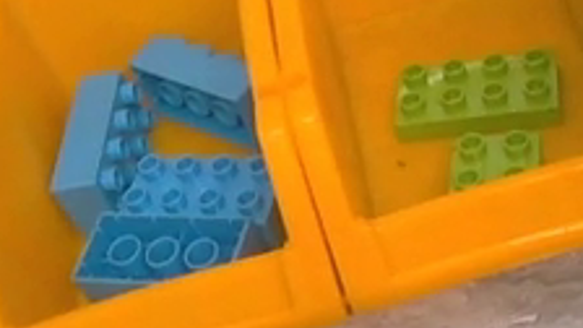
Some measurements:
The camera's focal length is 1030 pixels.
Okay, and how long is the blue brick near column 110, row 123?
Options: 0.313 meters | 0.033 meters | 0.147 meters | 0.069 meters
0.069 meters
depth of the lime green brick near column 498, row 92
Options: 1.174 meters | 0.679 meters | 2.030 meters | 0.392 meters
0.392 meters
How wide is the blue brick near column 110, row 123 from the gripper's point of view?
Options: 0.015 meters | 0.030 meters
0.030 meters
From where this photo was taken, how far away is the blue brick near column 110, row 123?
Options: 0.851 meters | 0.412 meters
0.412 meters
